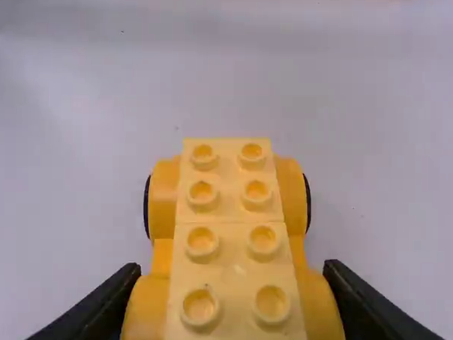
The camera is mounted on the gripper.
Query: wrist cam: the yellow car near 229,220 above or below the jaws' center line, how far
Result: Up by 0.9 inches
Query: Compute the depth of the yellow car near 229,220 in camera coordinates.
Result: 3.3 inches
